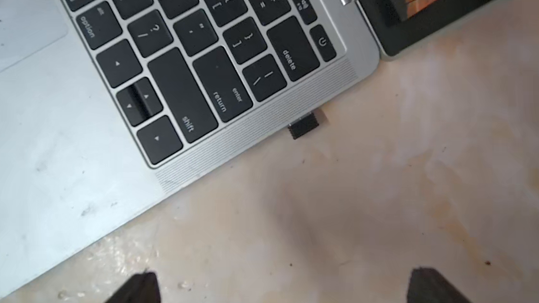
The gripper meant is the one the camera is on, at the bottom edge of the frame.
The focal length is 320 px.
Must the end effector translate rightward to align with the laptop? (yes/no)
No

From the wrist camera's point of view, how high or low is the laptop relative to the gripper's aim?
Up: 6.4 cm

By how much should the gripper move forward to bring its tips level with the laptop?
9.1 cm

